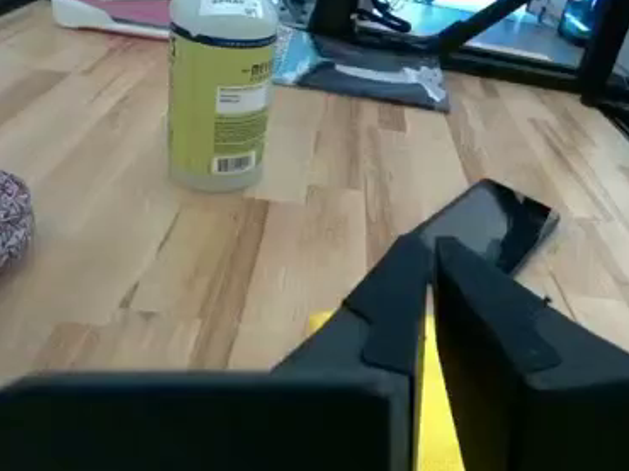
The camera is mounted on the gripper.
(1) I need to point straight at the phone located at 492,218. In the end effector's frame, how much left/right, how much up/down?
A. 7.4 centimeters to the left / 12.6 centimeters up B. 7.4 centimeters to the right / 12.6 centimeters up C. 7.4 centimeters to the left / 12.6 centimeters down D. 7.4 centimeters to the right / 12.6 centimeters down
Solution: D
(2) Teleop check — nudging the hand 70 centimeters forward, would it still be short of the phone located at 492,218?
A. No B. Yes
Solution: A
